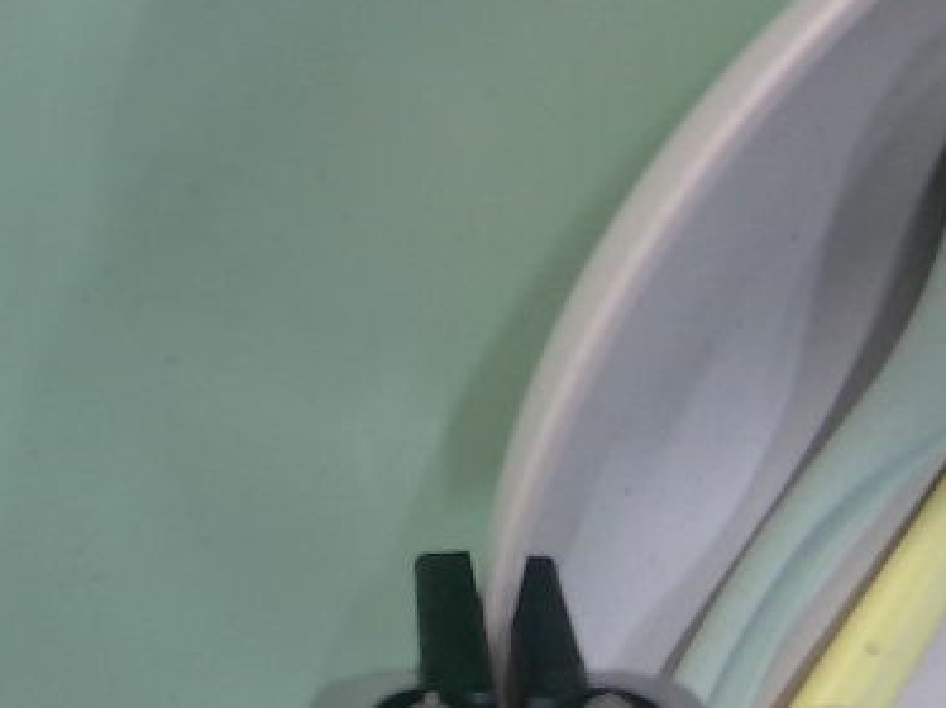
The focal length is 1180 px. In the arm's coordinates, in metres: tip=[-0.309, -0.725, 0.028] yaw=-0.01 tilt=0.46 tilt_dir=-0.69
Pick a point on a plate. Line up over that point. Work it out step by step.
Plate: pixel (744, 292)
Where the gripper would land: (416, 519)
Error right in the image ~ 0.049 m
Error up in the image ~ 0.033 m
Image right, in the arm's axes = (cos(yaw), sin(yaw)) = (cos(-0.01), sin(-0.01)) = (1.000, -0.010)
Image up, in the arm's axes = (-sin(yaw), cos(yaw)) = (0.010, 1.000)
Move = error right * image right + error up * image up = 0.049 * (1.000, -0.010) + 0.033 * (0.010, 1.000) = (0.049, 0.033) m
Goal = tip + move = (-0.309, -0.725) + (0.049, 0.033) = (-0.260, -0.692) m
Distance to move = sqrt(0.049**2 + 0.033**2) = 0.059 m
Lined up already (within 0.02 m)? 0.059 >= 0.02, so no
